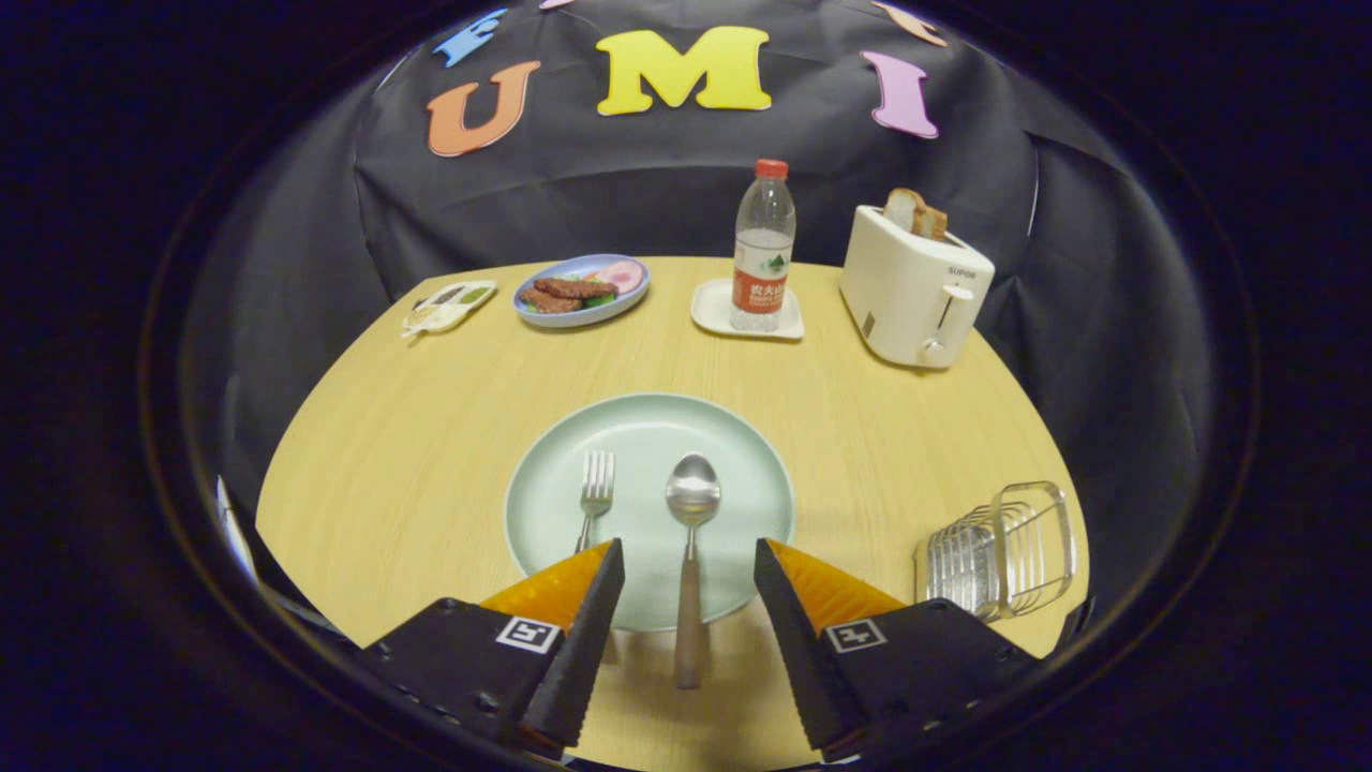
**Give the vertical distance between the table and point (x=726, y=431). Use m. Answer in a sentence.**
Measured up from the table, point (x=726, y=431) is at 0.016 m.

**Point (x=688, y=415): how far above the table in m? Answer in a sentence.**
Measured up from the table, point (x=688, y=415) is at 0.016 m.

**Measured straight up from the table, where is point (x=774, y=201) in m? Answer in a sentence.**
Measured up from the table, point (x=774, y=201) is at 0.193 m.

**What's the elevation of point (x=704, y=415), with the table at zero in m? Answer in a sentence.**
Point (x=704, y=415) is 0.019 m above the table.

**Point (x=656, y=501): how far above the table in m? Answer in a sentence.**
Measured up from the table, point (x=656, y=501) is at 0.000 m.

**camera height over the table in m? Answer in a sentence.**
The lens's height over the table is 0.248 m.

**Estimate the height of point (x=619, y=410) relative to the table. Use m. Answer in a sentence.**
Relative to the table, the height of point (x=619, y=410) is 0.022 m.

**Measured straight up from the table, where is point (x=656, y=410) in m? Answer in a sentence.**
Point (x=656, y=410) is 0.018 m above the table.

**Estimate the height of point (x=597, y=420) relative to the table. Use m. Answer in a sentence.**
Relative to the table, the height of point (x=597, y=420) is 0.019 m.

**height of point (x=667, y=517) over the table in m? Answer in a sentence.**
Relative to the table, the height of point (x=667, y=517) is 0.000 m.

